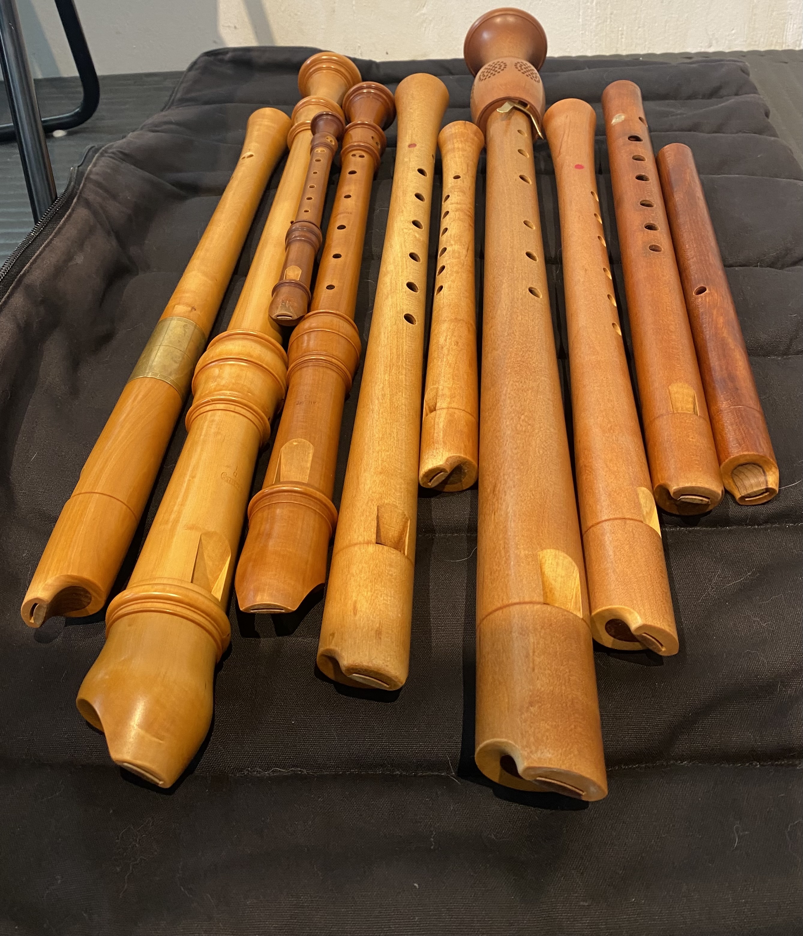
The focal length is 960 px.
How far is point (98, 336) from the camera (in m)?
0.648
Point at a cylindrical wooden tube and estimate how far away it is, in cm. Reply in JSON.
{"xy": [526, 471], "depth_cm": 49.1}
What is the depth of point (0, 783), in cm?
46.1
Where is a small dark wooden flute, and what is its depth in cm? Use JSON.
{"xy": [717, 334], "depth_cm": 56.8}
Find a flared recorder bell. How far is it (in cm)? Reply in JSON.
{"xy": [506, 64], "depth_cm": 74.4}
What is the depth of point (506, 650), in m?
0.439
